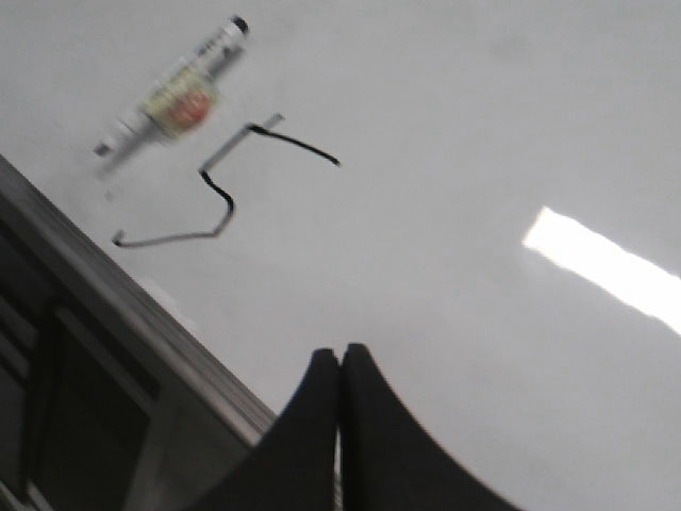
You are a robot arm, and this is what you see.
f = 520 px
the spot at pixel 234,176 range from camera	326 millimetres
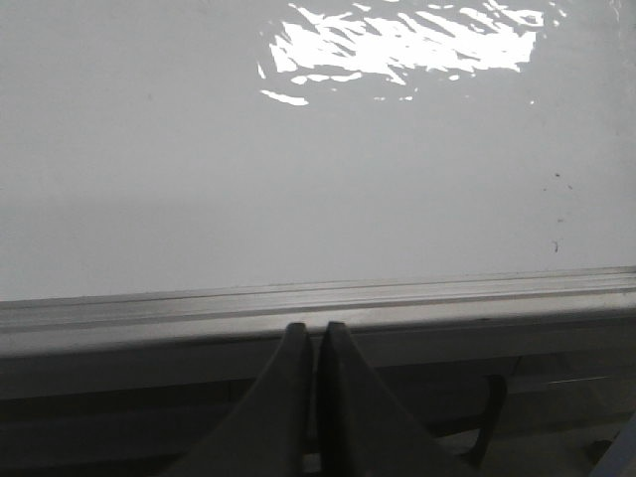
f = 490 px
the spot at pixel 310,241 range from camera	186 millimetres
